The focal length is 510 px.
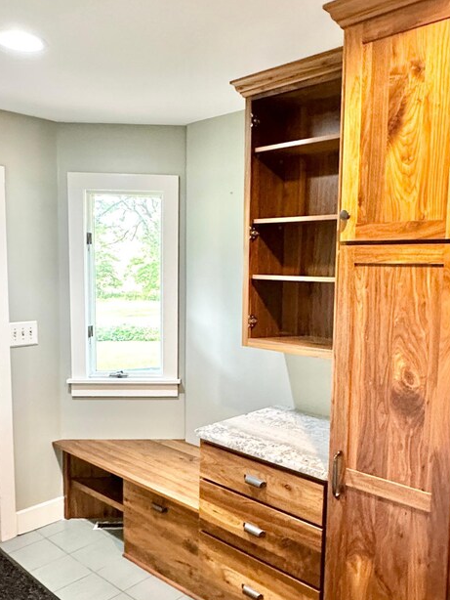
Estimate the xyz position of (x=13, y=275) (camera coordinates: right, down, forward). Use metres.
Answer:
(-1.20, -0.14, 2.99)

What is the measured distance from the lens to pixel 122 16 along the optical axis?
1.77 meters

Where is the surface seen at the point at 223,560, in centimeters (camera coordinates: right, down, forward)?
(-1, 110, 211)

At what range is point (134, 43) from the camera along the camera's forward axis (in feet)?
6.50

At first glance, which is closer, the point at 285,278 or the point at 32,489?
the point at 285,278

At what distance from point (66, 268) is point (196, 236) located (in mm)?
838

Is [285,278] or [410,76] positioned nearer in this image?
[410,76]

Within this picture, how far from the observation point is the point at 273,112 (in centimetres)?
237

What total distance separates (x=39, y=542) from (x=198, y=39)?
2737 mm

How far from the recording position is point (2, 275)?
293 centimetres

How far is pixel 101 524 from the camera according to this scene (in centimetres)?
315

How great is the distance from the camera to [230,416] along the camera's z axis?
9.31 feet

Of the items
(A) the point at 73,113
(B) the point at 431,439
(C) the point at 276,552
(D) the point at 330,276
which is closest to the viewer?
(B) the point at 431,439

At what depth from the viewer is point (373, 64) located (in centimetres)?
154

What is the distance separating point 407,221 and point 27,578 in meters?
2.51

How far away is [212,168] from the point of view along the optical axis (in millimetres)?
2906

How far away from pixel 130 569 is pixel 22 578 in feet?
1.74

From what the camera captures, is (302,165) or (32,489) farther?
(32,489)

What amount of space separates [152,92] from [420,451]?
201cm

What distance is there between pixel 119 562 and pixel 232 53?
8.33 ft

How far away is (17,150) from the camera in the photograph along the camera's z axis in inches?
118

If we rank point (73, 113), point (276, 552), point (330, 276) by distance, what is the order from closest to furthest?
point (276, 552) → point (330, 276) → point (73, 113)

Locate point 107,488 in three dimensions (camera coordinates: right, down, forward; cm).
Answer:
(-71, 114, 309)
